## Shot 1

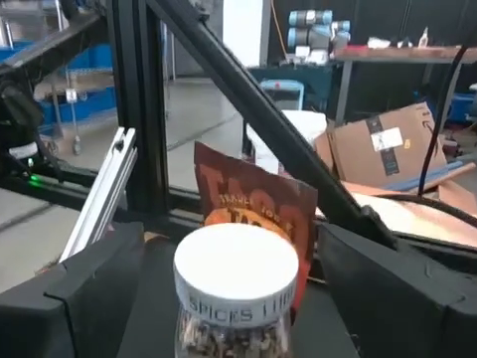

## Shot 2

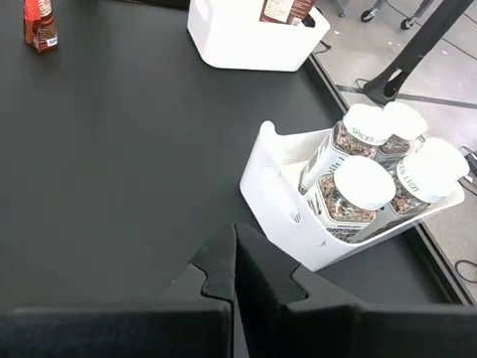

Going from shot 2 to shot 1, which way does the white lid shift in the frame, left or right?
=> left
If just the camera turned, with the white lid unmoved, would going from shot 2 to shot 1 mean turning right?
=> yes
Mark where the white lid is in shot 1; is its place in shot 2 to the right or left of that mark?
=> right
